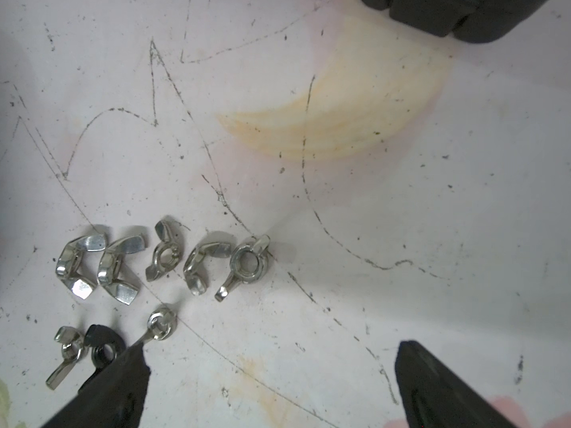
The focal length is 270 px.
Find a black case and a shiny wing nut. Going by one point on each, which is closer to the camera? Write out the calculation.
Black case: pixel (475, 4), depth ≈ 10.4 cm
Shiny wing nut: pixel (76, 282), depth ≈ 16.3 cm
Depths: 10.4 < 16.3
Closer to the camera: black case
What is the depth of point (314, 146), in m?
0.146
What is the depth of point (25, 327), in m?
0.179
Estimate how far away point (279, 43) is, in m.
0.151
